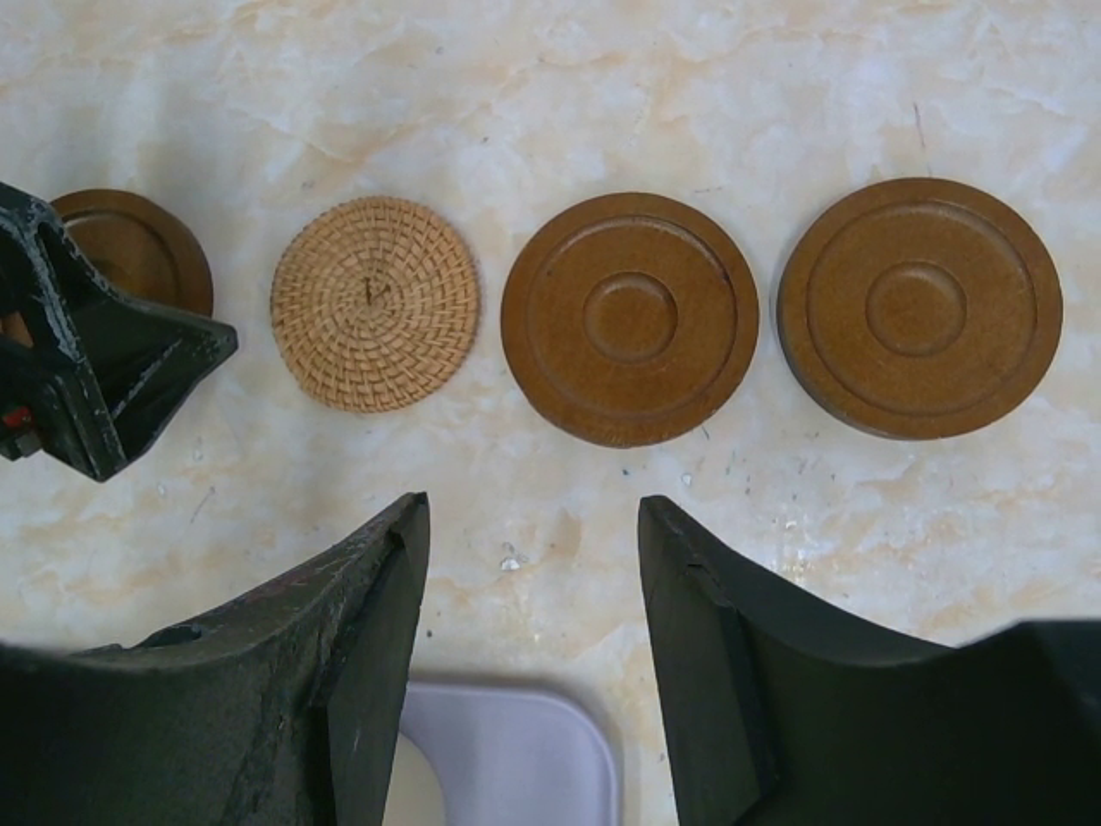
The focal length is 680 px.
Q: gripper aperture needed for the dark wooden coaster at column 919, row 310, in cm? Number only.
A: 11.1
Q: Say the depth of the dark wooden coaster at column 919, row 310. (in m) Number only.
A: 0.278
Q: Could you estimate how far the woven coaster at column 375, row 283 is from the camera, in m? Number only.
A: 0.304
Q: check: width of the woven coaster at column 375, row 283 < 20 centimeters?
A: yep
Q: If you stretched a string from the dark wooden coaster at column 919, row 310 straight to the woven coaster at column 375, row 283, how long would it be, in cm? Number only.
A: 23.4
